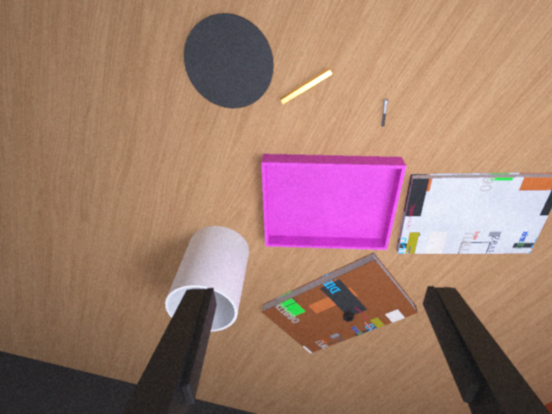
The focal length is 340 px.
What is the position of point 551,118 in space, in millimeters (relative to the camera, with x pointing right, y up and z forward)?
(312, 100, 376)

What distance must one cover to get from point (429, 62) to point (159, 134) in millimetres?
315

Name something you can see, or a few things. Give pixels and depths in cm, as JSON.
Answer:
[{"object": "tray", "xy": [330, 200], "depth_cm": 45.7}, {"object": "coaster", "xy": [228, 60], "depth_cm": 36.3}, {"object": "book", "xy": [476, 212], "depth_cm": 44.2}, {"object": "bolt", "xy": [384, 111], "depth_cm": 38.1}, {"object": "mug", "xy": [215, 268], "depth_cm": 43.5}, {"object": "nut", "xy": [348, 316], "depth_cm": 57.2}]

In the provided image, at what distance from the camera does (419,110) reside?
382 mm

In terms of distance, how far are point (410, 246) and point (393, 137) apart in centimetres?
16.8

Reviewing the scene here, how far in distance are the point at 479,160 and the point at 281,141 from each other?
244 mm

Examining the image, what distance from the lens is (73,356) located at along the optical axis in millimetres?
729

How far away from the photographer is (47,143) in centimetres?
44.2

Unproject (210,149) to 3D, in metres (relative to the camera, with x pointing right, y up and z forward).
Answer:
(-0.080, 0.071, 0.430)

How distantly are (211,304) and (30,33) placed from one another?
399mm

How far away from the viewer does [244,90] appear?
1.248 feet

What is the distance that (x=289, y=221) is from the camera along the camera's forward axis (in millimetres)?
482

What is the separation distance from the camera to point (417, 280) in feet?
1.764

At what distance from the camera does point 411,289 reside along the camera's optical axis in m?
0.550

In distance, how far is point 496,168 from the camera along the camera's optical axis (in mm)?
416
